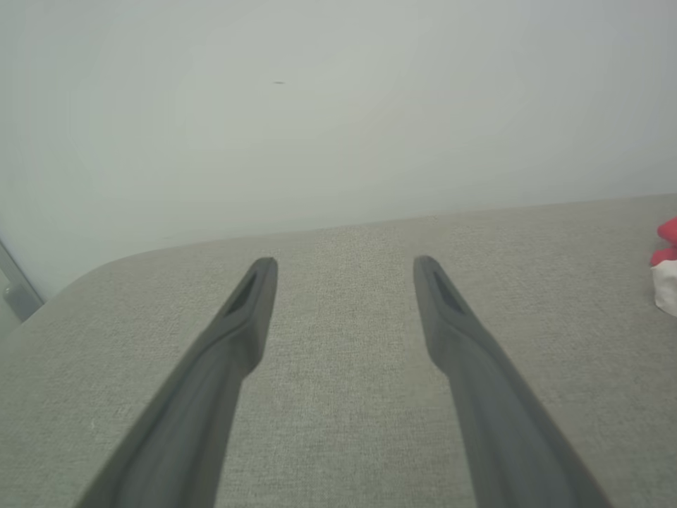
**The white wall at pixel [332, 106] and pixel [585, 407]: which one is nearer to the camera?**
pixel [585, 407]

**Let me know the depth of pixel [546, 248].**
307 mm

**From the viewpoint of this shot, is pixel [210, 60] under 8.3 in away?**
no

